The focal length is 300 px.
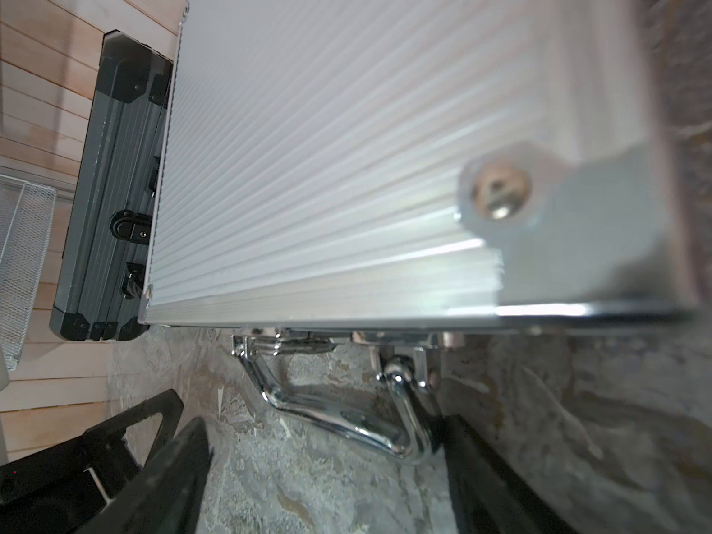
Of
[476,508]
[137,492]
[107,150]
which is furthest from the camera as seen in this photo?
[107,150]

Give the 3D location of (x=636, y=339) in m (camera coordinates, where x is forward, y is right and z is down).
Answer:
(0.077, 0.065, 0.016)

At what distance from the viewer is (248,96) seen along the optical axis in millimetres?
105

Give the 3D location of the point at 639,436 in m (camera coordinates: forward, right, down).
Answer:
(0.075, 0.063, 0.036)

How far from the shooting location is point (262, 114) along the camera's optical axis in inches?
3.76

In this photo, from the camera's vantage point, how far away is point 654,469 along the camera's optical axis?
7.2 cm

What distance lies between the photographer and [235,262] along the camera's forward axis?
9.3 cm

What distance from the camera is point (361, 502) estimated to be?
4.83 inches

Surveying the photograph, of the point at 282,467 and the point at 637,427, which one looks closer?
the point at 637,427

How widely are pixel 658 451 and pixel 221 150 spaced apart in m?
0.150

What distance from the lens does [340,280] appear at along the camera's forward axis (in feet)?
0.201

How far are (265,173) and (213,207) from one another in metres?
0.039

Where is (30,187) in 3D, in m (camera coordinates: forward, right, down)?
(0.562, -0.672, -0.153)

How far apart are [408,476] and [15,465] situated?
211 millimetres

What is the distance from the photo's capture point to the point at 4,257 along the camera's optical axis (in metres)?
0.502

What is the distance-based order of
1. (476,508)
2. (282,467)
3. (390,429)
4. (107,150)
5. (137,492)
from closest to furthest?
(137,492)
(476,508)
(390,429)
(282,467)
(107,150)

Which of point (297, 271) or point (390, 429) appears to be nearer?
point (297, 271)

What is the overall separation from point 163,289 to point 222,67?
10.1 cm

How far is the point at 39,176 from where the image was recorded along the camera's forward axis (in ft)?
1.972

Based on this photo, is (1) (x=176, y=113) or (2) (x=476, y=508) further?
(1) (x=176, y=113)

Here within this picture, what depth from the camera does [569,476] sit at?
0.082 metres

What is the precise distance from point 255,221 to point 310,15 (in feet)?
0.184

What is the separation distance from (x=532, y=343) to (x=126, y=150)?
0.353m
